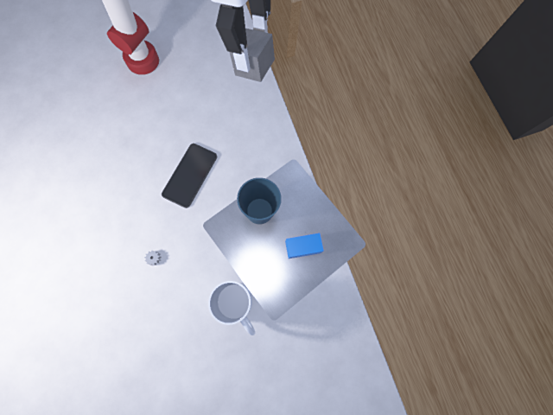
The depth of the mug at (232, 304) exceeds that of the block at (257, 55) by 14.5 centimetres.
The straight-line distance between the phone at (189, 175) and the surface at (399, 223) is 101.3 centimetres.
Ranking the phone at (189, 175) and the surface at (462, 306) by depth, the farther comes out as the surface at (462, 306).
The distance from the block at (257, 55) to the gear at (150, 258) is 45.7 centimetres.
